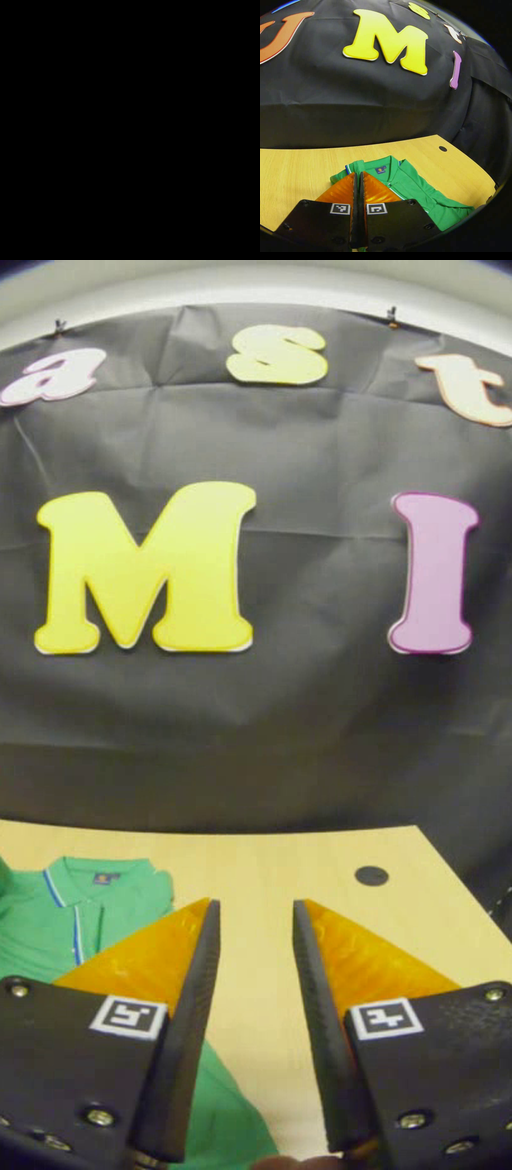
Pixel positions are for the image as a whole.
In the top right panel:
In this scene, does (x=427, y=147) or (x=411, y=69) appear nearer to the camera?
(x=411, y=69)

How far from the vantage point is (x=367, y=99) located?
0.330 m

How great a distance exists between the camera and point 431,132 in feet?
2.126

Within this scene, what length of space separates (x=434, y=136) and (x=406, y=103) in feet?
1.242

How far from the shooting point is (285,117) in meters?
0.220

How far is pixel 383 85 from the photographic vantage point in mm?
334

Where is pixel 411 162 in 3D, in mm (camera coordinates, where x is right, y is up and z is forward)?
(97, -148, 379)

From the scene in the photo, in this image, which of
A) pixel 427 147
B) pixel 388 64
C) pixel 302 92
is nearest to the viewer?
pixel 302 92

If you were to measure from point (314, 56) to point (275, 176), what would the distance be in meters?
0.383

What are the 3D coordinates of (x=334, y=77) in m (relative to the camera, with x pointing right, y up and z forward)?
(-0.131, 0.153, 0.250)

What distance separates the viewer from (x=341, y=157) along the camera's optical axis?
1.061 feet

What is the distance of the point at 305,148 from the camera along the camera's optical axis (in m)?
0.300

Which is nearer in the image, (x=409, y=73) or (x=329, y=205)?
(x=329, y=205)

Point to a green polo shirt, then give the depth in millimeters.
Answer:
(416, 190), 250 millimeters

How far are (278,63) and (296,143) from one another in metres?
0.299

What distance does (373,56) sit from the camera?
0.276 metres

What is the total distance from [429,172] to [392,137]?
228 millimetres

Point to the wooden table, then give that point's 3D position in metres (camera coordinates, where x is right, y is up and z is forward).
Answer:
[294,168], at (-0.243, -0.136, 0.209)

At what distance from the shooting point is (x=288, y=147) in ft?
0.866
